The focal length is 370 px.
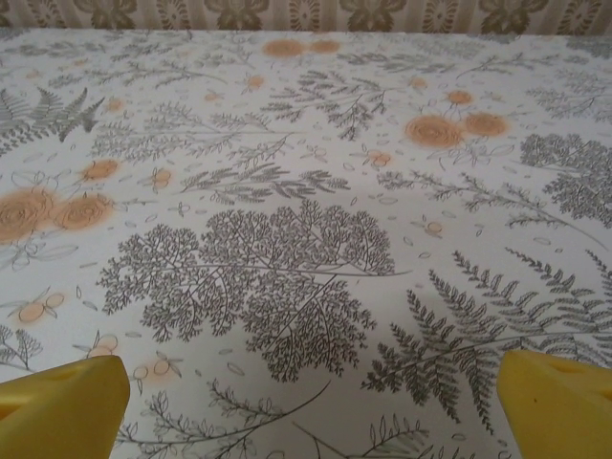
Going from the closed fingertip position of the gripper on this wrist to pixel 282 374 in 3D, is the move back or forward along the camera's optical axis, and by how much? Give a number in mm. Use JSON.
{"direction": "forward", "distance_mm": 70}

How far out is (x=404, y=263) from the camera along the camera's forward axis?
0.654ft

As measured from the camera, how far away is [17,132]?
0.927 feet

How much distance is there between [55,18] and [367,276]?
0.46 metres

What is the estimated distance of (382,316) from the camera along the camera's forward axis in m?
0.18

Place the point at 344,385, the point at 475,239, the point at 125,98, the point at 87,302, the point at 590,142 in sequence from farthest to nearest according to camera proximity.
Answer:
the point at 125,98
the point at 590,142
the point at 475,239
the point at 87,302
the point at 344,385

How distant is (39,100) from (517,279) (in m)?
0.38

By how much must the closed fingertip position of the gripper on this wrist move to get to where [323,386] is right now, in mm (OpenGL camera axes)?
(5, -32, -66)

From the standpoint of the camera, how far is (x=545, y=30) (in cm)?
39.3

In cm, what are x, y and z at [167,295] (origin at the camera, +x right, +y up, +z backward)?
(-7.2, -3.3, -18.9)

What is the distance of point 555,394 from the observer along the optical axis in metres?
0.07

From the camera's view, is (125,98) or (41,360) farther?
(125,98)

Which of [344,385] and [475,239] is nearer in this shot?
[344,385]

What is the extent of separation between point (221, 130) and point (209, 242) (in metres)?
0.11

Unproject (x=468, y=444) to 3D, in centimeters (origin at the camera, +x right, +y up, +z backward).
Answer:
(6.2, -8.4, -14.4)

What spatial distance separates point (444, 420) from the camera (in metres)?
0.15

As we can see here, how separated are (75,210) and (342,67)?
0.812ft

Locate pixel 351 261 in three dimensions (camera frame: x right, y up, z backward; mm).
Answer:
(23, -17, -201)

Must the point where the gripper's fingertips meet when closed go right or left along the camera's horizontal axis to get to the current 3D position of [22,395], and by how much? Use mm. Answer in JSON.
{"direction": "left", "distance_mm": 56}

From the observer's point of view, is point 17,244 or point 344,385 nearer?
point 344,385

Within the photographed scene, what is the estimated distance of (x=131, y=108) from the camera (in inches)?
11.88

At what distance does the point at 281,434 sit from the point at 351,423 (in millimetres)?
28

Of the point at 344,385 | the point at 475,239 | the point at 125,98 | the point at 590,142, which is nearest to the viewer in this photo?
the point at 344,385

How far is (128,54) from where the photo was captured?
0.36 metres

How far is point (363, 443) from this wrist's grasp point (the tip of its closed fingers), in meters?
0.07

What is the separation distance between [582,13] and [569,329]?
374 mm

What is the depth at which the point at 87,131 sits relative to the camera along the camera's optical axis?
11.10 inches
